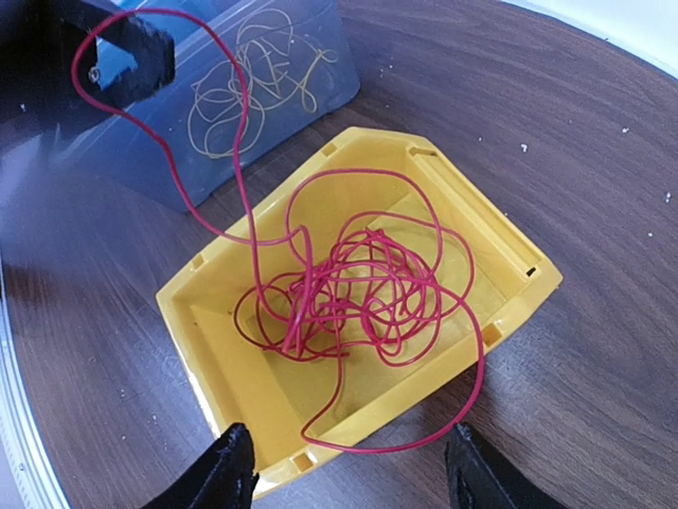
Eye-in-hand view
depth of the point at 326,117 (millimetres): 283
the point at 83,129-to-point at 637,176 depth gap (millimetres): 78
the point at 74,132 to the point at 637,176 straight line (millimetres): 320
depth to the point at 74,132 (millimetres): 111
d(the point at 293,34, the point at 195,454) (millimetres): 299
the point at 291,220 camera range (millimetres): 186
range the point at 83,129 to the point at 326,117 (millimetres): 205
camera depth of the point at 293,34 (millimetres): 197
